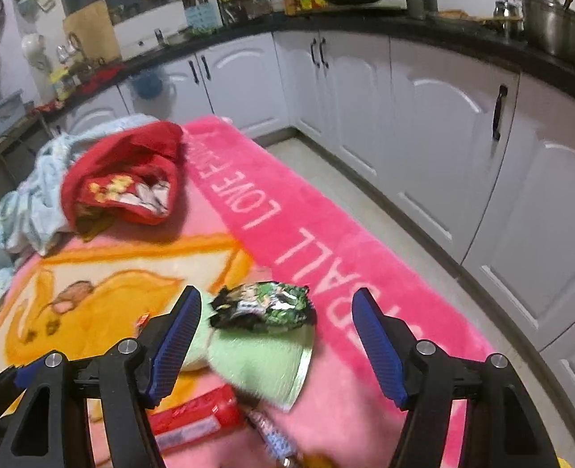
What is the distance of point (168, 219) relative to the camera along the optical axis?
0.354 meters

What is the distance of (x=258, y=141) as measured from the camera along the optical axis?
5.029 ft

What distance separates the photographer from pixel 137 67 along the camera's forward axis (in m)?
0.975

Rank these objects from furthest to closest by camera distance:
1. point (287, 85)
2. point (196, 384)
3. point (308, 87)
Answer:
point (287, 85)
point (308, 87)
point (196, 384)

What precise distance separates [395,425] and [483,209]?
0.630 m

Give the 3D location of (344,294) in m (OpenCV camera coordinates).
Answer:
(0.052, 0.055, 0.241)

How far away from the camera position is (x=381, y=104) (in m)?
0.774

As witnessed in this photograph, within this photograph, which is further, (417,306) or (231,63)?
(231,63)

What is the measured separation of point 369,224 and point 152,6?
6.150 feet

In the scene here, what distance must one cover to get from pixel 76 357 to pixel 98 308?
0.226 ft

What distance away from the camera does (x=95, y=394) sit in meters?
0.060

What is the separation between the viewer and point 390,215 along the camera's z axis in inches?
41.66

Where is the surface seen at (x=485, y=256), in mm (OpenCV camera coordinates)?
(555, 67, 619)

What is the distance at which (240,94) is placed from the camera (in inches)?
50.76

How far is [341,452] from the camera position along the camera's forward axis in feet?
0.480

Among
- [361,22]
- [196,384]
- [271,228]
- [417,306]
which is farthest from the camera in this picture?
[361,22]

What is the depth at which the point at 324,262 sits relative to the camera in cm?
27.0

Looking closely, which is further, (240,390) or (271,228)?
(271,228)

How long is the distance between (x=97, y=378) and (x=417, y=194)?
36.18 inches

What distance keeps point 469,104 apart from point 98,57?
1.918 meters

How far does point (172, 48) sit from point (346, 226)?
4.614ft

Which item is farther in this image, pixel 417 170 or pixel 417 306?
pixel 417 170

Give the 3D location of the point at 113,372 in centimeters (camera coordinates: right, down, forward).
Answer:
(-5.1, 4.2, 6.1)
